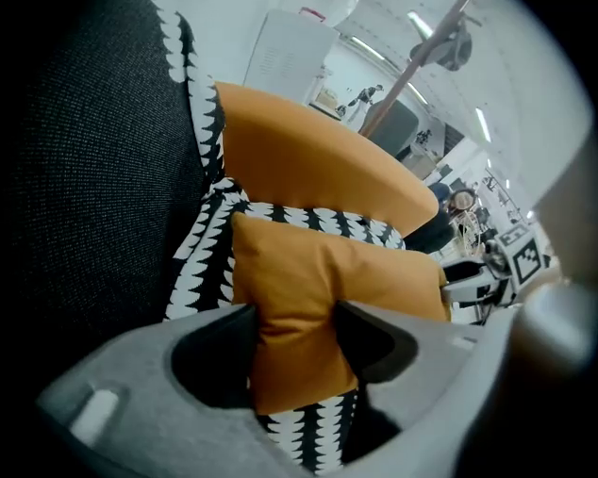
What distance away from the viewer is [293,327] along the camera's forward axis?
9.0 centimetres

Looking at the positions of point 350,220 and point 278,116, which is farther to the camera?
point 350,220

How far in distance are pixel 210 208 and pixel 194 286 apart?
0.112m

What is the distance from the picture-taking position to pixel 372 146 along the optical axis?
215 millimetres

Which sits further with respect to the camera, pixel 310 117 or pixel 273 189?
pixel 273 189

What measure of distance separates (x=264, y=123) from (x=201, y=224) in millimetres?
160

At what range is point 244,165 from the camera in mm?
199

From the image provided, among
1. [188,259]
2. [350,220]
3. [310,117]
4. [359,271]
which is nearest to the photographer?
[359,271]

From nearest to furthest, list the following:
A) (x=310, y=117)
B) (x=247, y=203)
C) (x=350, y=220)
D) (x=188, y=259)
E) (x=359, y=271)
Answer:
(x=359, y=271) → (x=188, y=259) → (x=310, y=117) → (x=247, y=203) → (x=350, y=220)

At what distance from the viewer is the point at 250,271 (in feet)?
0.364

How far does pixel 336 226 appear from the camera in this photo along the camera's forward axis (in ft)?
0.826

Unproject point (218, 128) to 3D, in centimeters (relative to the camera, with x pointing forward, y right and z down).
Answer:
(13.9, -10.3, -14.1)

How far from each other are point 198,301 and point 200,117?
0.686ft

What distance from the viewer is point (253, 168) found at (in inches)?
8.07

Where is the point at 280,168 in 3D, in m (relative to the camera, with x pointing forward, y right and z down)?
(0.208, -0.029, -0.112)

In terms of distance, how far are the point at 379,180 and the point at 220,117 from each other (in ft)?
0.895

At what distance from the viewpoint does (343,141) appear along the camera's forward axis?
0.192 meters

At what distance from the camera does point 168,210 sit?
0.119 meters

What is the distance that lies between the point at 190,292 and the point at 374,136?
1.450 m

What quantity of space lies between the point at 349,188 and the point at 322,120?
0.408 ft

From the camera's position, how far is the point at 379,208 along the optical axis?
0.285 m

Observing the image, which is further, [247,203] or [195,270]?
[247,203]

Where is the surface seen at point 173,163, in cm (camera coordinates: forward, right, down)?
(10.7, -13.1, -7.8)
